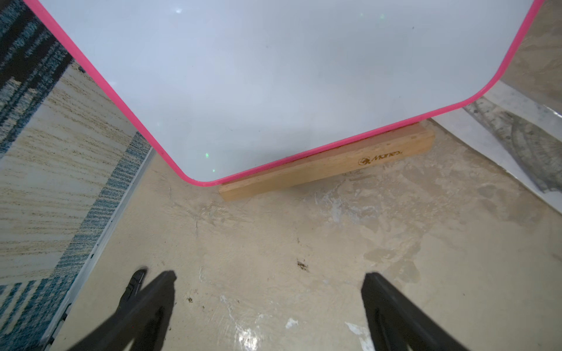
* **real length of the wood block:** 18.6 centimeters
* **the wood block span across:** 2.2 centimeters
